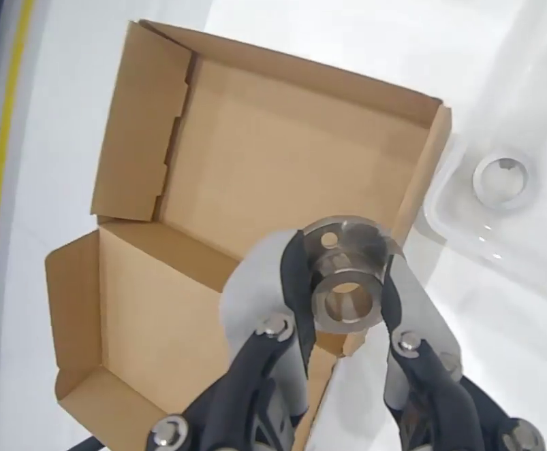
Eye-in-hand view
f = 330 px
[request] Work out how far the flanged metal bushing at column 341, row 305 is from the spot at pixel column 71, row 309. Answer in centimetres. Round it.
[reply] 37 cm
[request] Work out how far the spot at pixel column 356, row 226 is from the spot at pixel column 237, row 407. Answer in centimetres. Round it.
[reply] 9 cm
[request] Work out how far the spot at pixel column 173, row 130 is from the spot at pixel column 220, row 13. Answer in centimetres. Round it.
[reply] 13 cm
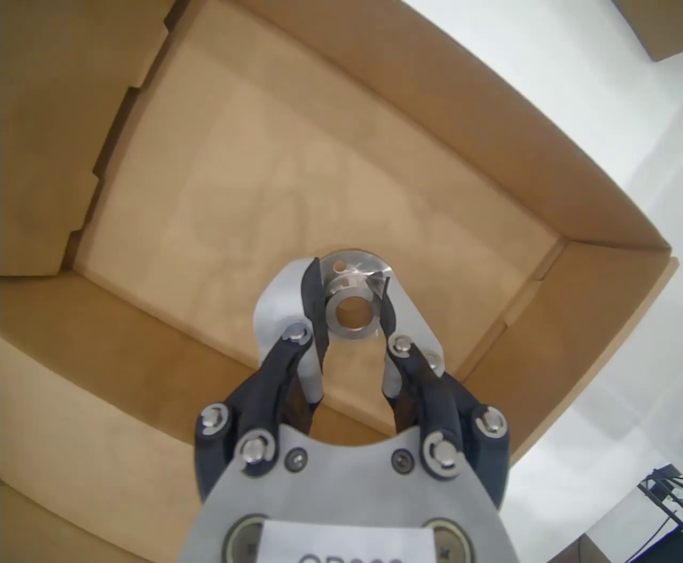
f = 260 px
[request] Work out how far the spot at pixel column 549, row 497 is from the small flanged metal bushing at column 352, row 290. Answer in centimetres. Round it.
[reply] 32 cm
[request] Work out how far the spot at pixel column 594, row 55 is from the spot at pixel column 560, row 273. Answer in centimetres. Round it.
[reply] 15 cm
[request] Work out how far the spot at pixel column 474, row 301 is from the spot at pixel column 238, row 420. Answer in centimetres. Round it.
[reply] 17 cm
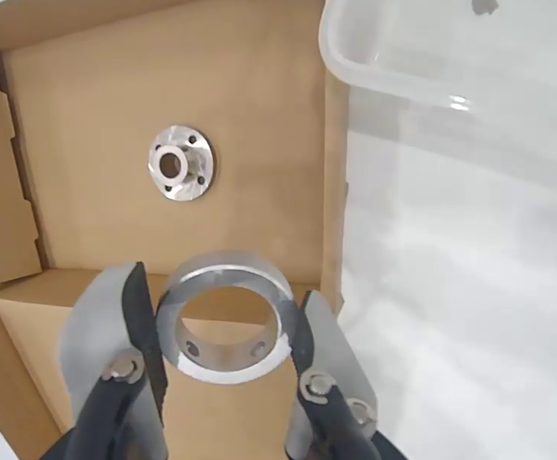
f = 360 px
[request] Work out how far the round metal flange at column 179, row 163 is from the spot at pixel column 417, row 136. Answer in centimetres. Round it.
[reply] 17 cm
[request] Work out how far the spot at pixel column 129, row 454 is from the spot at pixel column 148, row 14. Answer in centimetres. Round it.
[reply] 29 cm
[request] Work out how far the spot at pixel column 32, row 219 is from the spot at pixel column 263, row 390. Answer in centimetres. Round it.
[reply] 27 cm
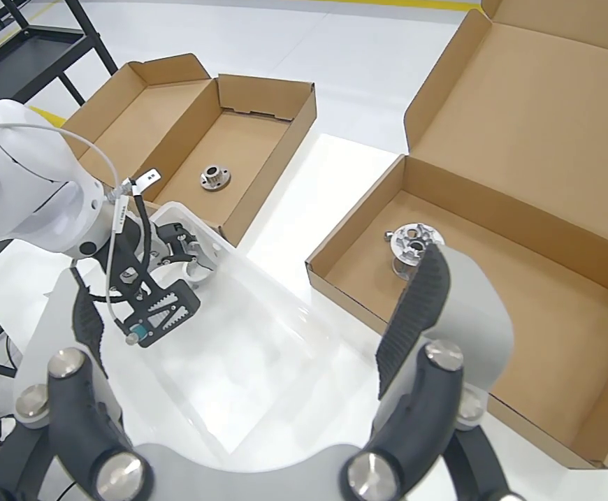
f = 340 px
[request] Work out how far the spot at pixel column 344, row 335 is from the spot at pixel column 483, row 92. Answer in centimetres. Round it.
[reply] 35 cm
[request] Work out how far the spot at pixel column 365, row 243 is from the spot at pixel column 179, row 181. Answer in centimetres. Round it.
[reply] 35 cm
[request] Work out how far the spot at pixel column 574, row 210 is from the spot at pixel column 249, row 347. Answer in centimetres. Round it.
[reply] 40 cm
